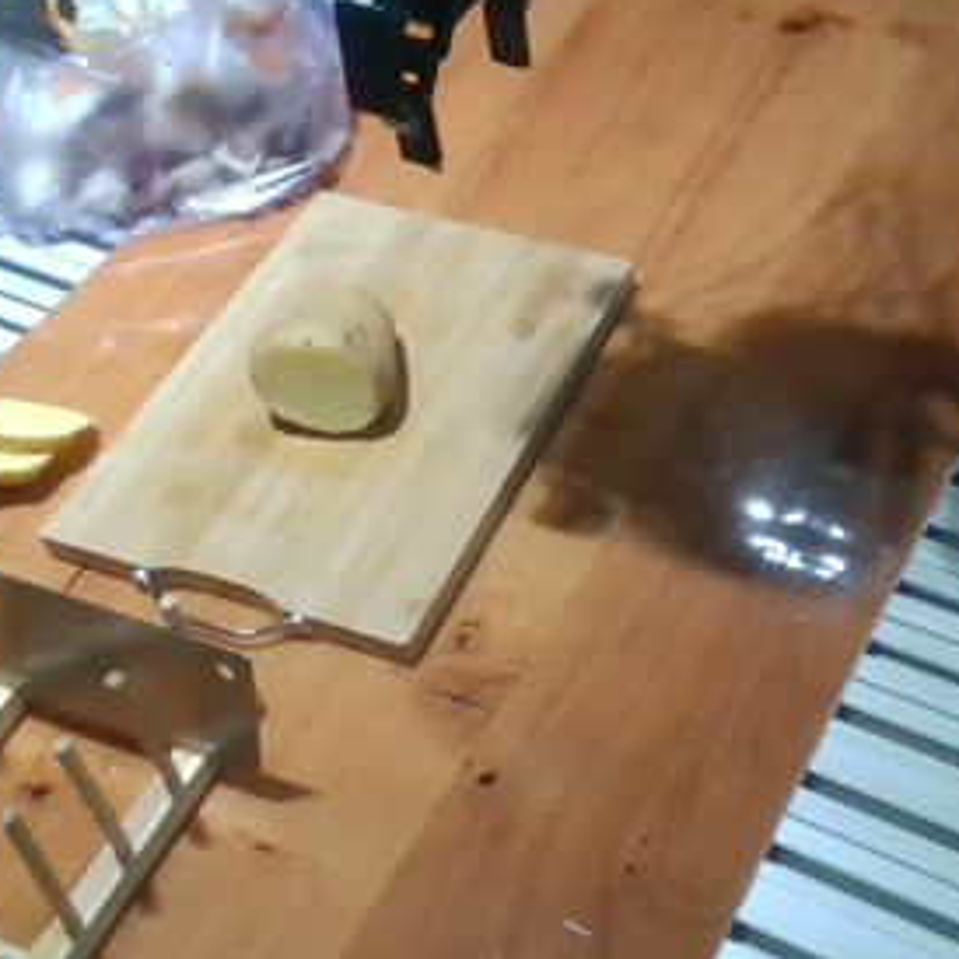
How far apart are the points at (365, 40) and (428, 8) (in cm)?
3.9
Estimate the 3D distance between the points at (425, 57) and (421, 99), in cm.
2.0
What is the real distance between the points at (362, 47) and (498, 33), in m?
0.127
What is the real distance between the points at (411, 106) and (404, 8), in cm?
4.6
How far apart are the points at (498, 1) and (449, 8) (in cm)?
8.2
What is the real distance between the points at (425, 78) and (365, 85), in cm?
2.9
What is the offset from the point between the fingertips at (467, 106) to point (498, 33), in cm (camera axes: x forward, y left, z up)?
1.3, -1.5, 4.2
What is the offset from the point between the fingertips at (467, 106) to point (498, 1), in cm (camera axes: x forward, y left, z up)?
-0.1, -1.7, 5.4
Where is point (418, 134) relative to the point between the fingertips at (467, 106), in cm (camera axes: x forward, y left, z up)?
-4.9, 1.8, -2.4
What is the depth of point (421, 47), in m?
0.765
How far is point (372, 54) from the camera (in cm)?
73.8
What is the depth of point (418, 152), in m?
0.796
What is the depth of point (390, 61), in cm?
73.9
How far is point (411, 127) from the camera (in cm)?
78.4
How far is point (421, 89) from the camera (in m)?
0.771
